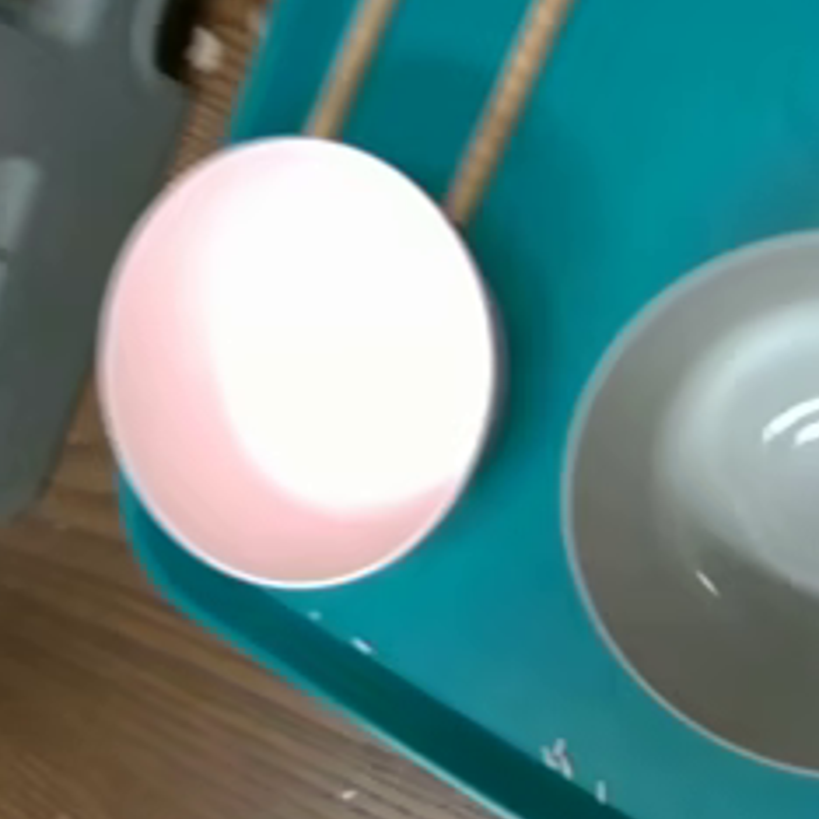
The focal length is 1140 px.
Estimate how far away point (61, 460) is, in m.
0.407
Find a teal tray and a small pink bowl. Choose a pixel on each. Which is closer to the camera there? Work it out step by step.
Teal tray: pixel (750, 110), depth ≈ 29.4 cm
Small pink bowl: pixel (299, 341), depth ≈ 33.6 cm
Compare the depths: 29.4 < 33.6
Closer: teal tray
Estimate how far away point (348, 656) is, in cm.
35.3
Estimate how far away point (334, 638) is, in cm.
35.6
